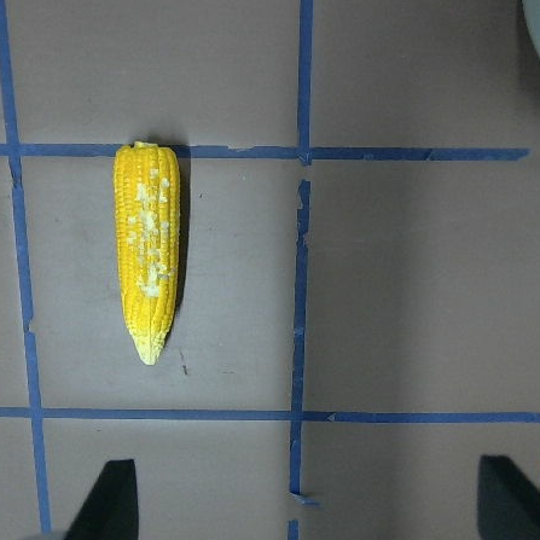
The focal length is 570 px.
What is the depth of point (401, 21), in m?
0.439
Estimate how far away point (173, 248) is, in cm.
44.6
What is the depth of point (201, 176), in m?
0.472
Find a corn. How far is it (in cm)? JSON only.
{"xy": [147, 201], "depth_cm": 42.5}
